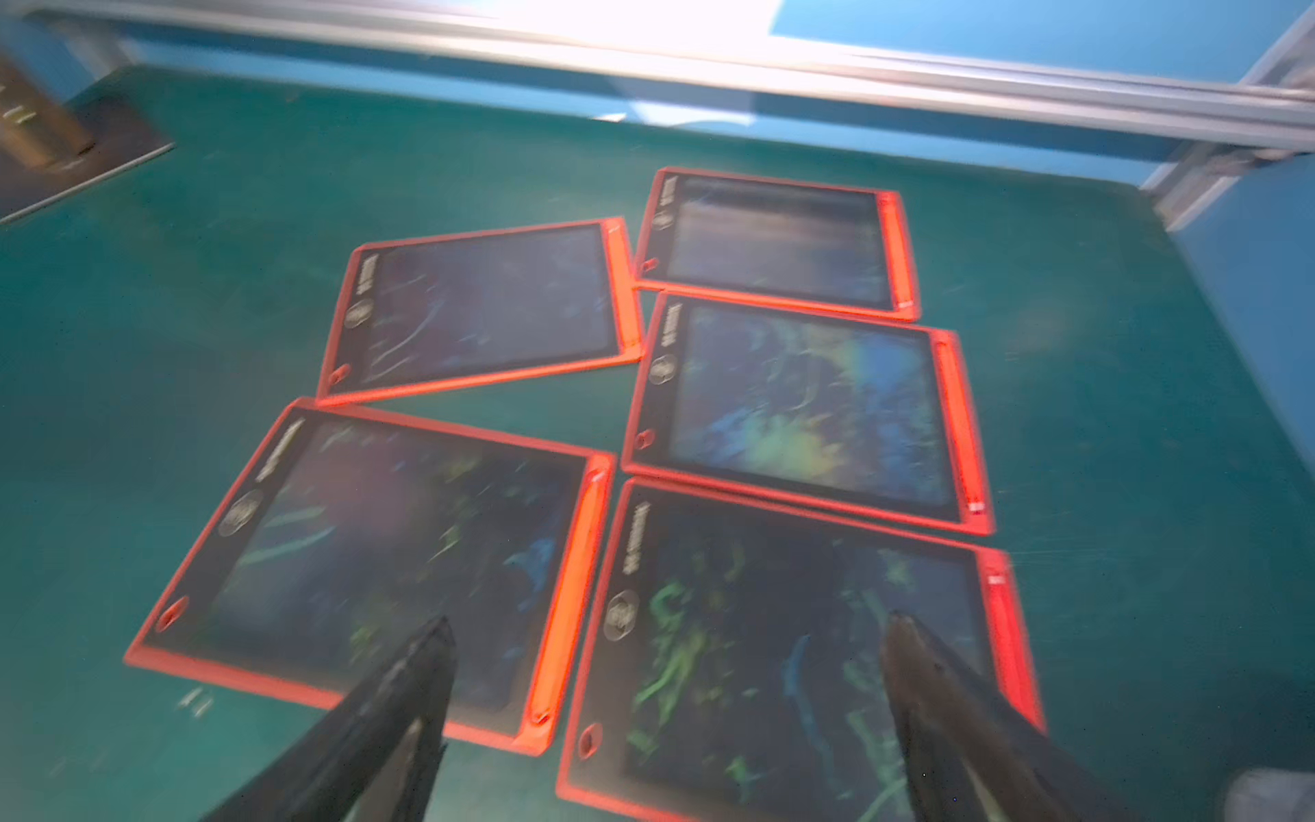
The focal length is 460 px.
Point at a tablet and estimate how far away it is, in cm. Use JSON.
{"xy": [385, 520], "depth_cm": 28.3}
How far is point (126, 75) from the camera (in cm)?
55.6
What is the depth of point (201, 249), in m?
0.40
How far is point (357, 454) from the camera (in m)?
0.30
